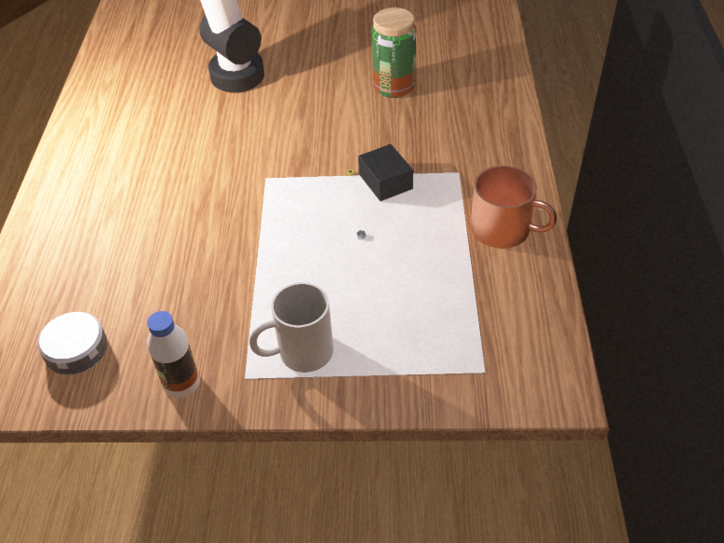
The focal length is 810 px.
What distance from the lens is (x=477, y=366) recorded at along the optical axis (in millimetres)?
1069

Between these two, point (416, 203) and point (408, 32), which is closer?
point (416, 203)

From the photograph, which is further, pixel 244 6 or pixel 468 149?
pixel 244 6

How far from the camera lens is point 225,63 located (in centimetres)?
146.3

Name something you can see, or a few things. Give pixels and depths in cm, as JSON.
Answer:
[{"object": "mug", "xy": [506, 219], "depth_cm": 116.3}, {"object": "bottle", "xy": [171, 356], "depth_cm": 98.7}, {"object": "box", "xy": [385, 172], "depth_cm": 126.4}, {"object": "can", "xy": [73, 343], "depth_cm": 107.4}]

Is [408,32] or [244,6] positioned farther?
[244,6]

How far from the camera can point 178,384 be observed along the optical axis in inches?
40.55

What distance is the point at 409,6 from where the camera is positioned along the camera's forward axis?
1662 millimetres

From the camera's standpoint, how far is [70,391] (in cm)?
106.5

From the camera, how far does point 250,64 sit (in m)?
1.483

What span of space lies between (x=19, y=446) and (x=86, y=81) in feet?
3.390

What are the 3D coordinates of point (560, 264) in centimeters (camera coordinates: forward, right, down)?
(118.3, 28.9, -0.9)

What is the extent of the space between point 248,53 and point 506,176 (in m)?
0.537

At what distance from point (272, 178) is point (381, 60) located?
0.948ft

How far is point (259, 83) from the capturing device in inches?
58.86

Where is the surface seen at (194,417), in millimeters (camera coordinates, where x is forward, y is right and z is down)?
(1033, -213, 185)

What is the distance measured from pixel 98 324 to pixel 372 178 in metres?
0.465

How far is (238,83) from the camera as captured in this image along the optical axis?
1.468m
